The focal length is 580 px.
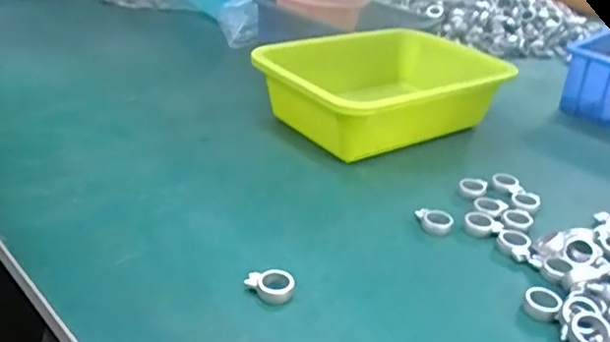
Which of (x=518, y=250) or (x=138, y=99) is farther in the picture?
(x=138, y=99)

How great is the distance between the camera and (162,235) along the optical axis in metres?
0.461

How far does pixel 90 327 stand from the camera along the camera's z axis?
37.2 cm

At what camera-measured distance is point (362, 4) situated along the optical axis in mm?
886

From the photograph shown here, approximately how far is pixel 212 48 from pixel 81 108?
1.026ft

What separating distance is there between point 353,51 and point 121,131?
11.60 inches

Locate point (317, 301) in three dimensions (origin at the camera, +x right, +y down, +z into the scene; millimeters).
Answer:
(9, 92, 411)

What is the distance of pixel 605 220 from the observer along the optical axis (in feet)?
1.684

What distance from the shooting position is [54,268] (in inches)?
16.80

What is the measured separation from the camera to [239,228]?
1.581 ft

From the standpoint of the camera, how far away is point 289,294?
1.335 ft

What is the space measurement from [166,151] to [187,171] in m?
0.043

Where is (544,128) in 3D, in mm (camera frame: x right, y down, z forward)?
(295, -53, 718)

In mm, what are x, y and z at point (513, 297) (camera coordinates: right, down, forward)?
(154, 94, 432)

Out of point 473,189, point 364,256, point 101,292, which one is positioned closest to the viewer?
point 101,292

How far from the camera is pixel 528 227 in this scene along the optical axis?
1.658 feet

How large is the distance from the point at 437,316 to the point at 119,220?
265mm

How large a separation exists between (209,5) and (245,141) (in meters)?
0.497

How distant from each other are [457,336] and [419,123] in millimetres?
263

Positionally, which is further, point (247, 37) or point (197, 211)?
point (247, 37)

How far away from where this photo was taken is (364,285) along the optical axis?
0.432m

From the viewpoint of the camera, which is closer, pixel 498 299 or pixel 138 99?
pixel 498 299

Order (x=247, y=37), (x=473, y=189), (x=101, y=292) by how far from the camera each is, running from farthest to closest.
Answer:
(x=247, y=37) > (x=473, y=189) > (x=101, y=292)
